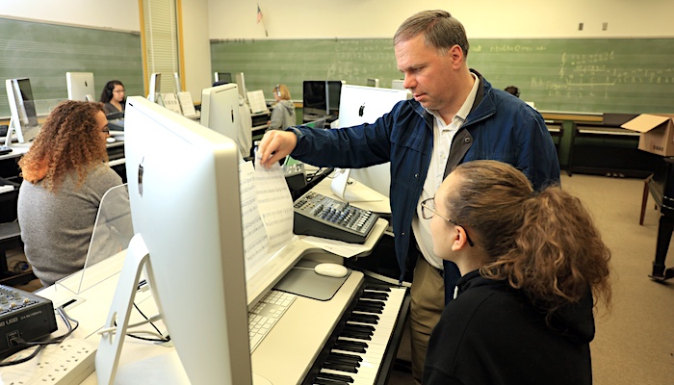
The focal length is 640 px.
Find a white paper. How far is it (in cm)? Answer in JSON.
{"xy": [264, 214], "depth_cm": 156.8}
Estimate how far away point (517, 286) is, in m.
1.20
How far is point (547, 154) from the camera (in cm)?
173.8
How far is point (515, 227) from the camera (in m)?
1.27
